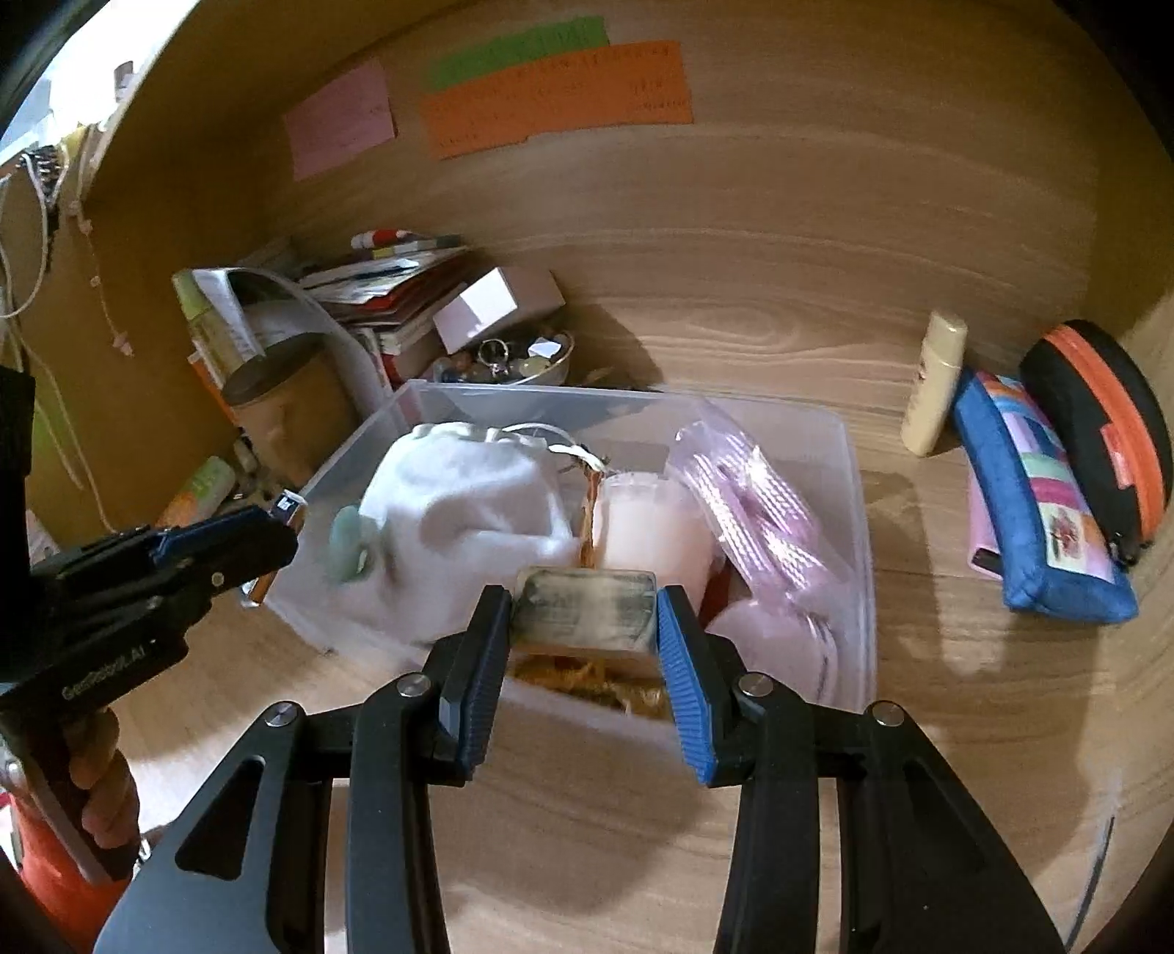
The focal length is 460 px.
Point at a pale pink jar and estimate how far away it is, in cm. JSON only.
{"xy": [650, 525], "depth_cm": 16.9}
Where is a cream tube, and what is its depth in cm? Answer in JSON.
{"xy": [936, 382], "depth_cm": 21.8}
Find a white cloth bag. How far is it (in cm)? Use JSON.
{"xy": [463, 507], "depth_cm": 16.3}
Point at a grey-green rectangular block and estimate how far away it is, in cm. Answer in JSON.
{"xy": [584, 610], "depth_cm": 12.4}
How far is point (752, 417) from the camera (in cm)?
21.1
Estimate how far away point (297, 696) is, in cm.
20.0
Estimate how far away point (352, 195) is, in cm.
32.1
